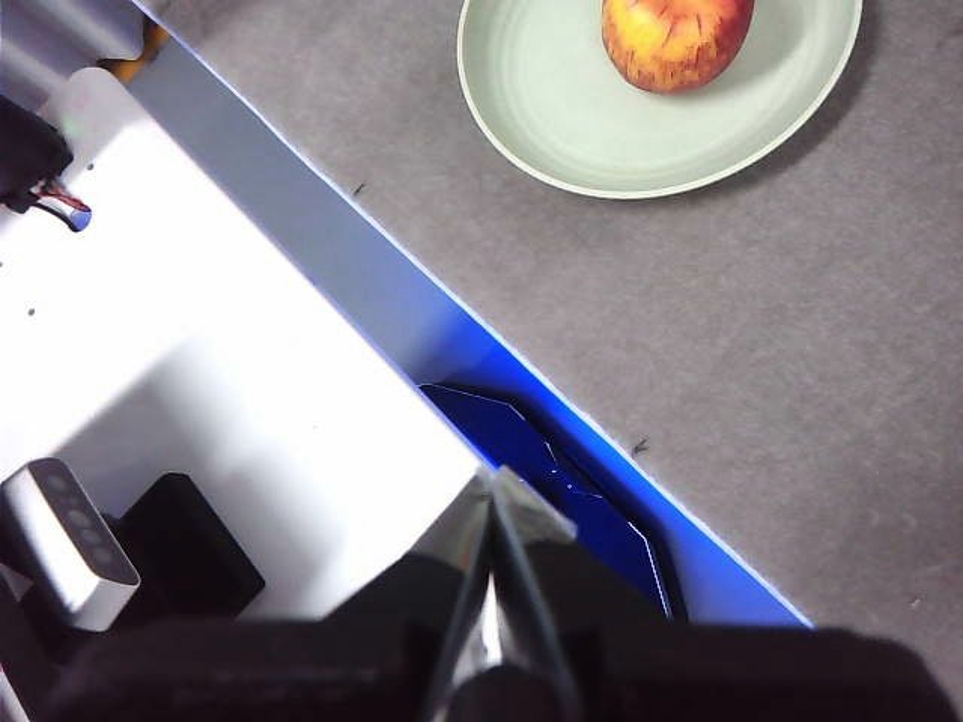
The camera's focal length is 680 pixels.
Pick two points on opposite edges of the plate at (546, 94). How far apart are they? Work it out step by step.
Actual size ≈ 17.5 cm
Edge pixels: (467, 99), (822, 99)
Apparent size = 822 - 467 = 355 px
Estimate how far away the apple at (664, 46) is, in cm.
31.5
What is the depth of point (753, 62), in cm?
34.8
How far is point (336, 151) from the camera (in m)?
0.41
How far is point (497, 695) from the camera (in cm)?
7.8
